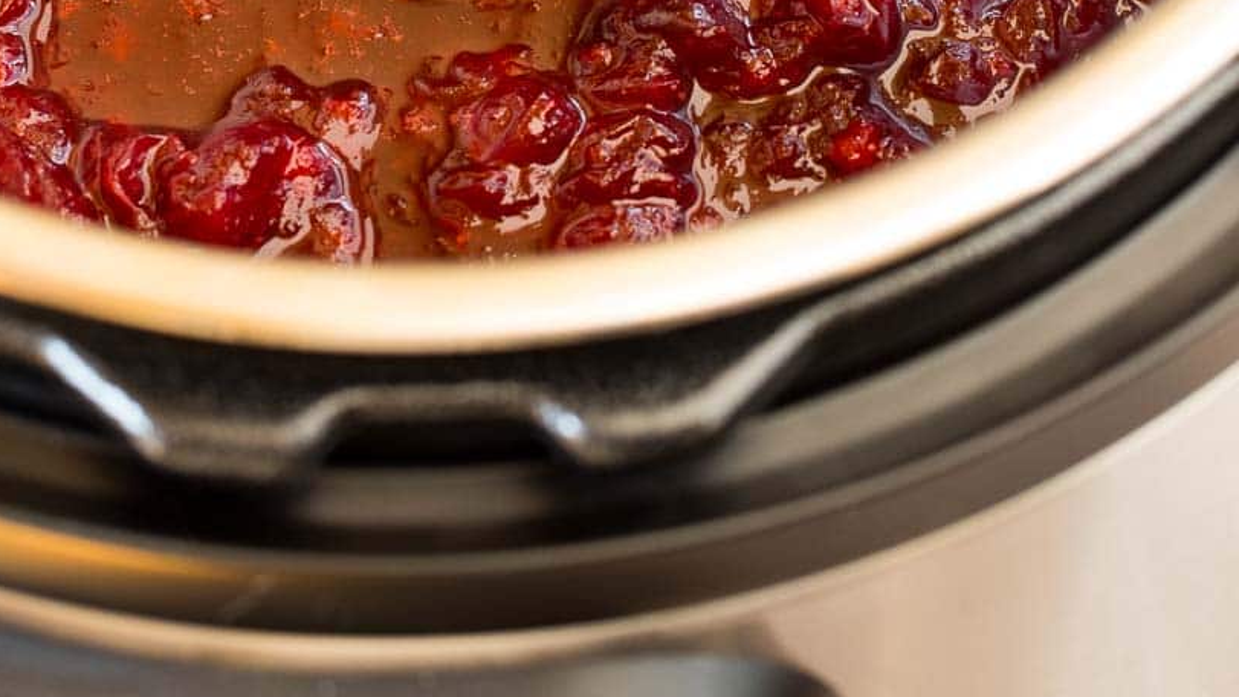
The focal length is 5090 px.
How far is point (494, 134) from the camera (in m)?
0.763
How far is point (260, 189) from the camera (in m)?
0.755
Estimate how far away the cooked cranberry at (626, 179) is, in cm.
76.3
